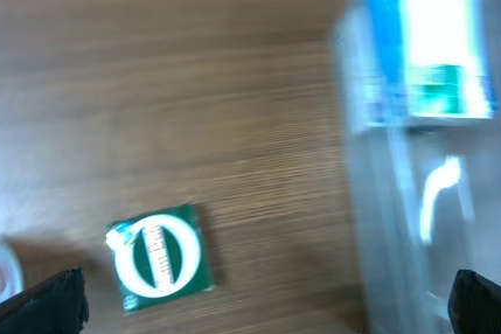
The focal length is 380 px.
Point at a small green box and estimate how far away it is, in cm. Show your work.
Location: (154, 241)
Edges: (114, 269), (204, 246)
Apparent size = sqrt((204 - 114)^2 + (269 - 246)^2) = 93 px
Actual size ≈ 6.2 cm
Distance from the camera = focal length * actual size / apparent size = 380 * 6.2 / 93 = 25.3 cm
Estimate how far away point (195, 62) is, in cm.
32.7
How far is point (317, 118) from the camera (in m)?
0.339
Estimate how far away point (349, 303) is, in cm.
31.3
